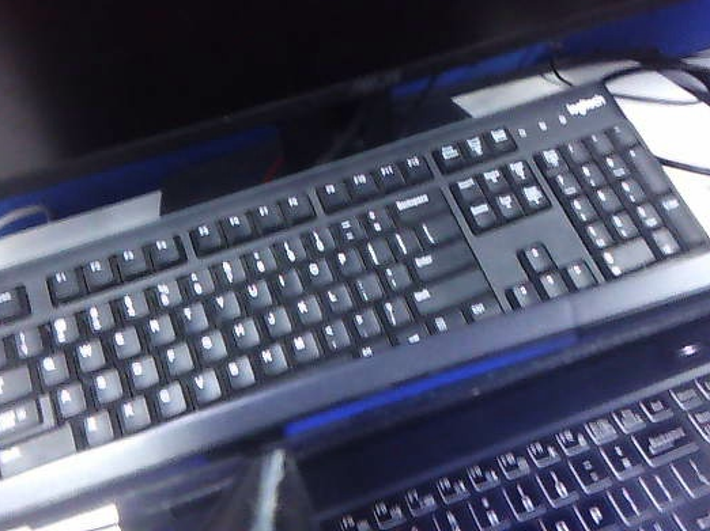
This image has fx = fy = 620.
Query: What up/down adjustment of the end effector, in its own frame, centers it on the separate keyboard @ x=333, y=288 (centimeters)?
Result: down 14.0
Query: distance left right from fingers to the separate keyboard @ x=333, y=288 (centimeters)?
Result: right 0.9
